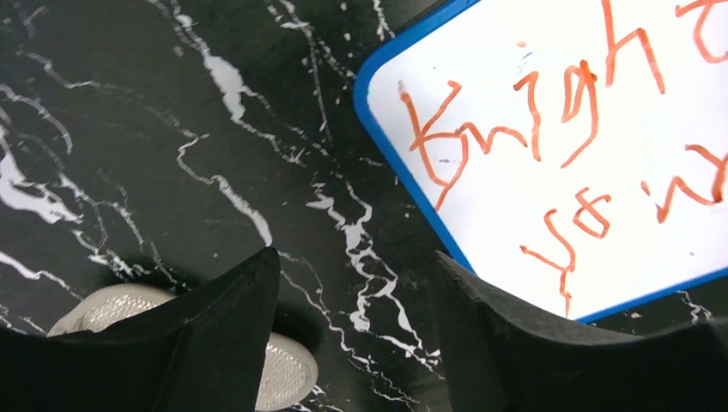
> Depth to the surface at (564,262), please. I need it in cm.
20.7 centimetres.
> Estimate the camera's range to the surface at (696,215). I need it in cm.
18.8 centimetres.
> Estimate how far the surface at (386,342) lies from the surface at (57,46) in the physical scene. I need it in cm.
23.6 centimetres.
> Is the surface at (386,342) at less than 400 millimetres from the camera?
Yes.
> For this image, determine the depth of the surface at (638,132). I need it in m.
0.162 metres.
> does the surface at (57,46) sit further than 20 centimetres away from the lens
No.
